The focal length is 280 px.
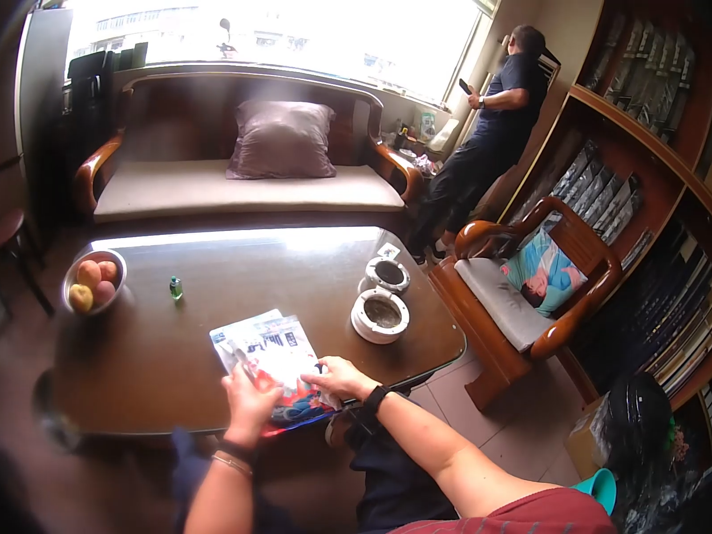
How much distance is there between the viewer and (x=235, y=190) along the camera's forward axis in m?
1.117

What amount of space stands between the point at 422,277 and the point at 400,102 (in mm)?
1565

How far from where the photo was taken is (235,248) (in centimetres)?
75.4

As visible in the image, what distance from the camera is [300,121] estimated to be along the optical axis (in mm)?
1278

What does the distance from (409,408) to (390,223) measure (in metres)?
1.079

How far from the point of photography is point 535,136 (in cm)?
146.3

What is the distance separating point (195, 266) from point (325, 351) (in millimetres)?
414

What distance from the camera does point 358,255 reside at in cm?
91.0

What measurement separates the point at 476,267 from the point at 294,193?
3.020ft

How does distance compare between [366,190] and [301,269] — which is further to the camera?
[366,190]

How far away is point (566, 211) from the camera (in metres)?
1.288

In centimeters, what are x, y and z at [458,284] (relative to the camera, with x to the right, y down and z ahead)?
(47.8, 8.5, 122.4)

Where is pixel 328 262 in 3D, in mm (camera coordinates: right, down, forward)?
(-82, -13, 821)

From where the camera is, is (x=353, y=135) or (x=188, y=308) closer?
(x=188, y=308)

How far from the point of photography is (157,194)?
971 millimetres

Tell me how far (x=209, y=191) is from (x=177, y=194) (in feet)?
0.515

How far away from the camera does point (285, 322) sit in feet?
1.959

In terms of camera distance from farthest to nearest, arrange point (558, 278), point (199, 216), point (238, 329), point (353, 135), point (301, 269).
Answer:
1. point (353, 135)
2. point (558, 278)
3. point (199, 216)
4. point (301, 269)
5. point (238, 329)

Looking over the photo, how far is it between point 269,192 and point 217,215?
0.259m

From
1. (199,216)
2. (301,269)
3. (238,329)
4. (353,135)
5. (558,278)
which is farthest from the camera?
(353,135)

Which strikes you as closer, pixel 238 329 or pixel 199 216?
pixel 238 329

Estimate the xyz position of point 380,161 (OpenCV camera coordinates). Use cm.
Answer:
(15.5, -67.1, 166.0)

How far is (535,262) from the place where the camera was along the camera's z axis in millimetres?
1230
